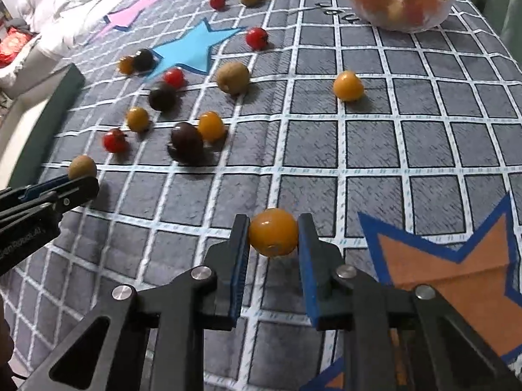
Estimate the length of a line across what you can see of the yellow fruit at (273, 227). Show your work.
Physical size ~ 2.2 cm
Endpoints: (273, 208), (273, 257)
Apparent size = 257 - 208 = 49 px
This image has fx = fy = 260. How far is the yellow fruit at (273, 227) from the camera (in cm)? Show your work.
Distance = focal length * physical size / apparent size = 260 * 2.2 / 49 = 11.7 cm
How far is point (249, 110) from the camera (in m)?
0.196
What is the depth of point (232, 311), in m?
0.064
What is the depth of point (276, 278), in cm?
12.7
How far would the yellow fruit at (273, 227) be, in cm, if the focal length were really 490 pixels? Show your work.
Distance = focal length * physical size / apparent size = 490 * 2.2 / 49 = 22.0 cm
